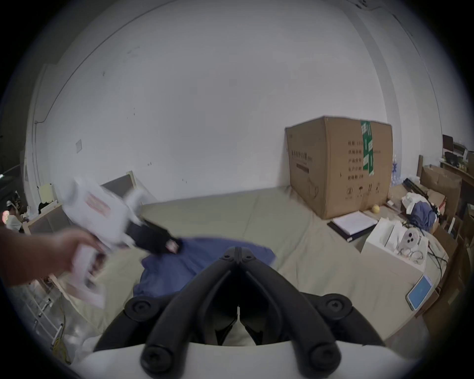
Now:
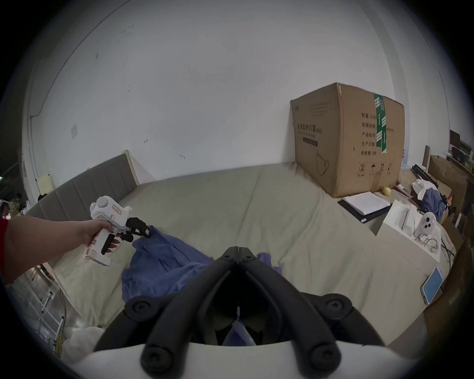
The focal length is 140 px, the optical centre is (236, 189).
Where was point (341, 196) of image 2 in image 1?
[330, 218]
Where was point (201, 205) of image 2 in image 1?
[204, 228]
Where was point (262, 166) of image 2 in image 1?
[259, 191]
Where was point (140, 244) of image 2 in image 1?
[150, 262]
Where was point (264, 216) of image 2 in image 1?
[259, 238]
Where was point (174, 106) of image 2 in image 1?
[177, 133]
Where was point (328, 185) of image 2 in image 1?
[319, 208]
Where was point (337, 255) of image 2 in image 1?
[322, 271]
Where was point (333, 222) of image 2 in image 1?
[320, 243]
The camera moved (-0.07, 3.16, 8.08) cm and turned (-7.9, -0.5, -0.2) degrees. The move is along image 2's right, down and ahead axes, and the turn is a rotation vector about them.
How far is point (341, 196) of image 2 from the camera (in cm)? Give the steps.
In image 1: (330, 218)
Lens distortion: too large to triangulate
Depth ≈ 53.4 cm
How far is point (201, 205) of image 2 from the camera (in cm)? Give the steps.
In image 1: (204, 228)
Lens distortion: small
Corrected for the turn = (204, 228) rotated by (7.9, 0.5, 0.2) degrees = (206, 208)
Parallax in x = 206 - 201 = 5 px, too small to triangulate
Depth ≈ 65.1 cm
